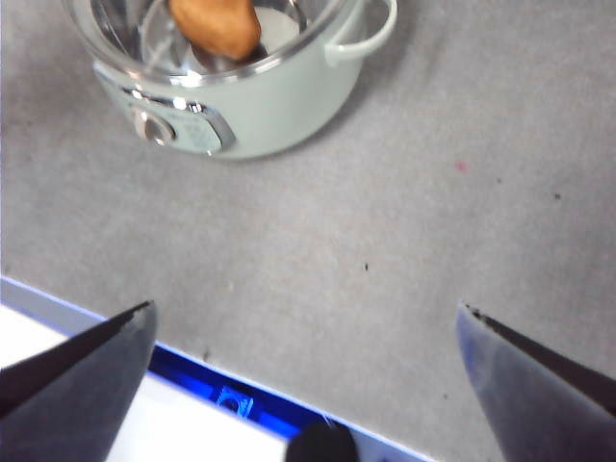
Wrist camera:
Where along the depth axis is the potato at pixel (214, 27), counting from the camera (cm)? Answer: 36.1
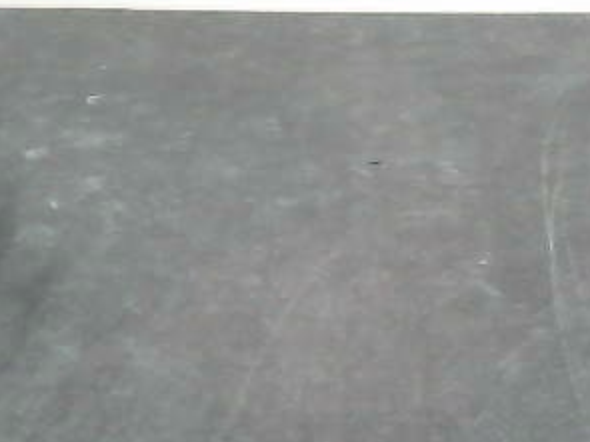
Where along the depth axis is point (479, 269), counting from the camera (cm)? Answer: 39.9
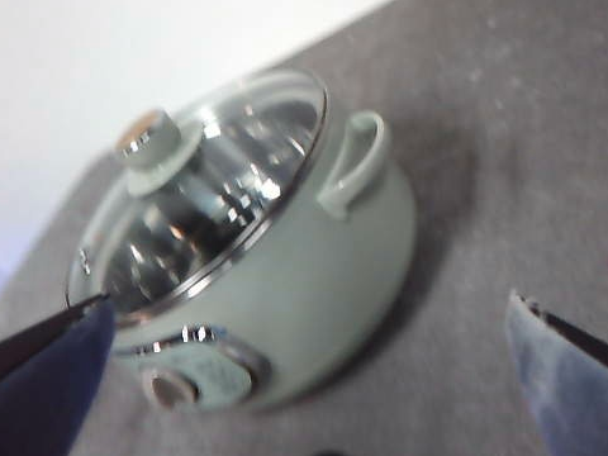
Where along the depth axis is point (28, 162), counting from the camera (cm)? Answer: 110.6
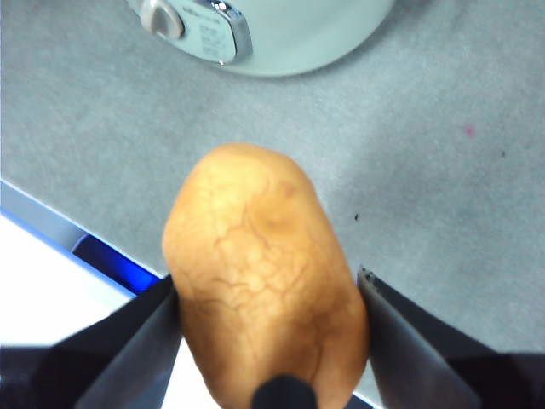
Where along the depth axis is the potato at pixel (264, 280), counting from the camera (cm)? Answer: 9.0
